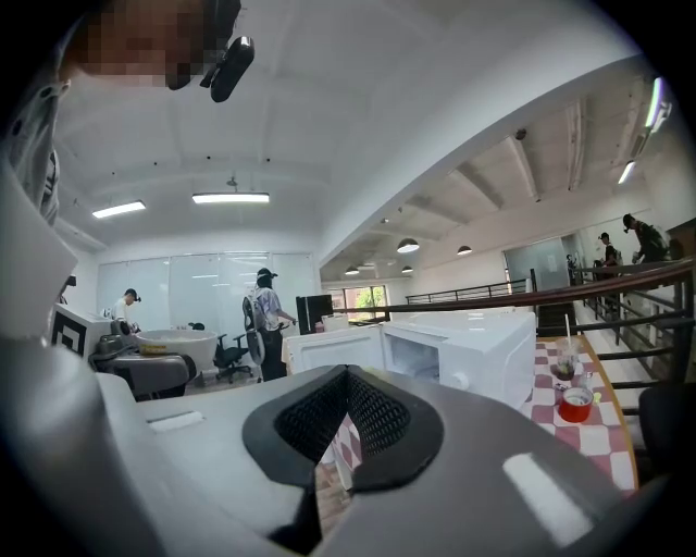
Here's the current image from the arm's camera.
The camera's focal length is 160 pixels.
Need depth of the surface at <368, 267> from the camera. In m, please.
6.52 metres.
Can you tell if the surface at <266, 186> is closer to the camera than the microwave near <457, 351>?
No.
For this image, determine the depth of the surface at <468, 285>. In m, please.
5.33 metres.
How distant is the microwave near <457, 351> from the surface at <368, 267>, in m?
6.33 metres.
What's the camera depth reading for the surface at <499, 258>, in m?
4.26 metres.
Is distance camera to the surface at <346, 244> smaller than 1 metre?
No.
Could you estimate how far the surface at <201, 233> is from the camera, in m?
2.83 metres.
